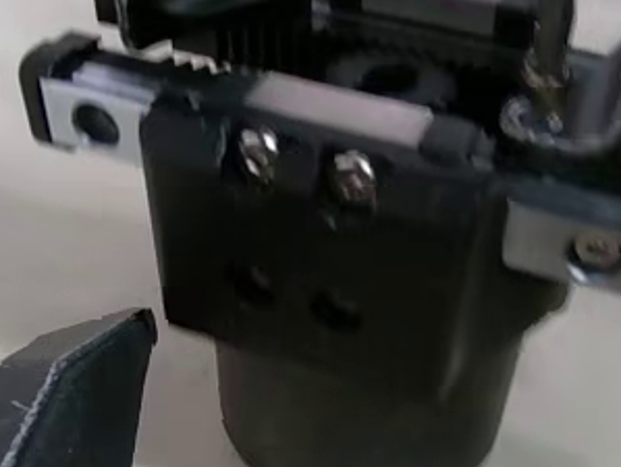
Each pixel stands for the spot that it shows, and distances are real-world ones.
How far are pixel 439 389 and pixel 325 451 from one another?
0.030 meters

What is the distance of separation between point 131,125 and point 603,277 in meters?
0.057

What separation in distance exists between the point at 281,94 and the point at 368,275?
22 mm

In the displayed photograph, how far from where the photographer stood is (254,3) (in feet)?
0.359

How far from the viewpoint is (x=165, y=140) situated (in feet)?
0.286

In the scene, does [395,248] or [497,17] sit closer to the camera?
[395,248]

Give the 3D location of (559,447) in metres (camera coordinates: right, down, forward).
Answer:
(0.041, 0.035, 0.131)

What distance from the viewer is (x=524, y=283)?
0.304 ft

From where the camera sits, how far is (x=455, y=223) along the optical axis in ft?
0.253

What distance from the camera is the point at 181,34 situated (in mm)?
106

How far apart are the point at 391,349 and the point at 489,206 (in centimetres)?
2.0

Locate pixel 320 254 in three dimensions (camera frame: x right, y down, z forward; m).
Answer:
(0.001, 0.002, 0.085)

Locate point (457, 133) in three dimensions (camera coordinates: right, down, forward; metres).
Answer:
(0.015, -0.010, 0.081)

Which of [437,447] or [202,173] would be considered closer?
[202,173]

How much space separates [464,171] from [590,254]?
0.058 feet

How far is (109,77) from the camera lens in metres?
0.101

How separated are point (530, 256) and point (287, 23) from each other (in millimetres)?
50

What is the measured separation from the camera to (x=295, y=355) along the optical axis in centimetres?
9.4

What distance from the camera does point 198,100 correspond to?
3.54 inches

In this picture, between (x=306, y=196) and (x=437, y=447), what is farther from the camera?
(x=437, y=447)

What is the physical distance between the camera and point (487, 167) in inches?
3.13
